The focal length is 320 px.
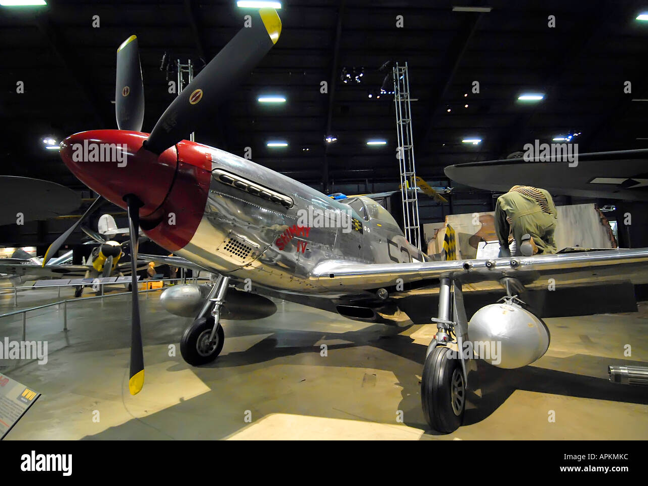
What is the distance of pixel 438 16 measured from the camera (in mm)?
10496

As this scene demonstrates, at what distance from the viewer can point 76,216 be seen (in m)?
15.9

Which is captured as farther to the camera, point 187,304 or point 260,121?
point 260,121

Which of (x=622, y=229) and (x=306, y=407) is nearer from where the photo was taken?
(x=306, y=407)

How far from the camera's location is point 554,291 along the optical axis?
121 inches

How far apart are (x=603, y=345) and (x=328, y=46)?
11.3m

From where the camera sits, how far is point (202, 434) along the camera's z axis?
2038 millimetres

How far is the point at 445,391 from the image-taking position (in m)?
2.03

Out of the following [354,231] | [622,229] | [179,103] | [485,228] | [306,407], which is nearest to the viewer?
[179,103]

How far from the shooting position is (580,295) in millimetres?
2972

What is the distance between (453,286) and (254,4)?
33.9 ft

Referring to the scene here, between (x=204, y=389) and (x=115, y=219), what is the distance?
2169cm

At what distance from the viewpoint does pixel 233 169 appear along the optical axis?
2.56 meters

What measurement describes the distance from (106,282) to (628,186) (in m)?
6.38

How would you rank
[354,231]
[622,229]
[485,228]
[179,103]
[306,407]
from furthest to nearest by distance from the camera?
[485,228] → [622,229] → [354,231] → [306,407] → [179,103]

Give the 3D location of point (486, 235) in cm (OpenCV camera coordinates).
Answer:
(605, -29, 1209)

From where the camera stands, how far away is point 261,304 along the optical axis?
13.7 feet

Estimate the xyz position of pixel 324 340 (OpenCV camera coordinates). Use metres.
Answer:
(0.01, 1.43, 4.77)

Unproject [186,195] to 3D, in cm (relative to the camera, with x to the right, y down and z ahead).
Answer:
(-98, -34, 231)

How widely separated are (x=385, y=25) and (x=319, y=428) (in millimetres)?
12080

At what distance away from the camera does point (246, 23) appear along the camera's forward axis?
94.0 inches

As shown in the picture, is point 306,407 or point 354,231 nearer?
point 306,407

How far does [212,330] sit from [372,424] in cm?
209
